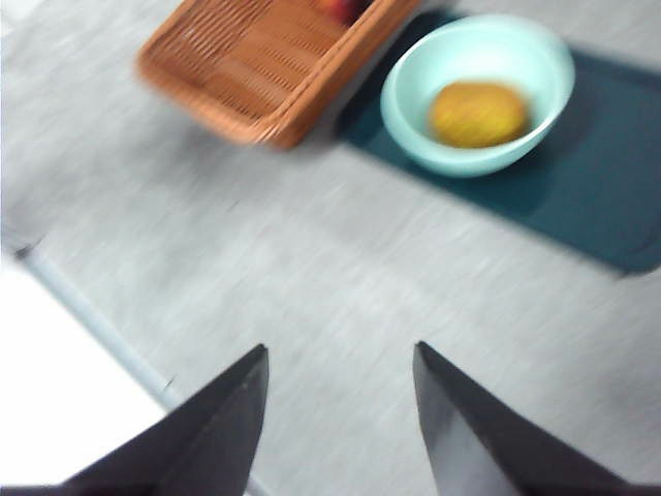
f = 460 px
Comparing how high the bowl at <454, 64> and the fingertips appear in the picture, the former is higher.
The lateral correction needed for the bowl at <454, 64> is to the right.
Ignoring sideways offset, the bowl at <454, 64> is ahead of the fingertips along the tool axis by 28.9 centimeters.
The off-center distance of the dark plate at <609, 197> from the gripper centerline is 18.4 centimeters to the right.
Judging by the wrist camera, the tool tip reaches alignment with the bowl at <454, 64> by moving up.
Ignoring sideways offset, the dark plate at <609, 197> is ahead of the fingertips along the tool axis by 20.6 centimeters.
